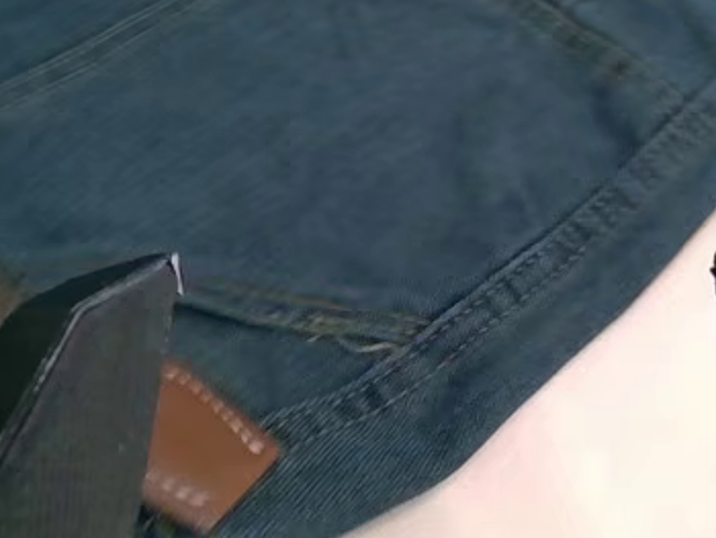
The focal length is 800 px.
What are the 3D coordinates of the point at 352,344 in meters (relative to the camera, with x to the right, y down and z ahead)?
(-0.001, 0.017, 0.195)

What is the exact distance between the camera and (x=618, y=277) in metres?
0.209

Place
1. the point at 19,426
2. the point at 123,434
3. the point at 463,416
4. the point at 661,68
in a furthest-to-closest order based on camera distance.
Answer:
1. the point at 661,68
2. the point at 463,416
3. the point at 123,434
4. the point at 19,426

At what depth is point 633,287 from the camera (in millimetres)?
210

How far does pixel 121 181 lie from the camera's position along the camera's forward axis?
0.218 metres

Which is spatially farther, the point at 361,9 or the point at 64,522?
the point at 361,9

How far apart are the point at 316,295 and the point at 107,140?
7.7 centimetres

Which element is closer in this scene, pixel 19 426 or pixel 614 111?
pixel 19 426

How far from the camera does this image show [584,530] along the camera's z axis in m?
0.180

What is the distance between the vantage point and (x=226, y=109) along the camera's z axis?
0.769ft

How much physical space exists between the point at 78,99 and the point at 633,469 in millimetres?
180

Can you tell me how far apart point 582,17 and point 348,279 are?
4.72 inches

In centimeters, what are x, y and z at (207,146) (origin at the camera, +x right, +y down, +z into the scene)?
(-4.2, -3.5, 22.7)

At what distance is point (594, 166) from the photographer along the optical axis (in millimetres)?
220

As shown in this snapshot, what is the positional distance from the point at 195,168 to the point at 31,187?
42 mm

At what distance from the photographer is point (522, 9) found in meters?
0.252

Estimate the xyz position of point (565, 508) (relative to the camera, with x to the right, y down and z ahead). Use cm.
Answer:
(4.7, 5.4, 18.3)

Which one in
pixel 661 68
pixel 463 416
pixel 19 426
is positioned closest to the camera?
pixel 19 426

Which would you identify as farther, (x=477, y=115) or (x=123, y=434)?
(x=477, y=115)

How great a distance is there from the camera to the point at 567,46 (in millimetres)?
243

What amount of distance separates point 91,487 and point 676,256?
17.9cm

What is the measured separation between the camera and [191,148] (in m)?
0.226

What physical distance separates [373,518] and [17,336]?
0.121 meters
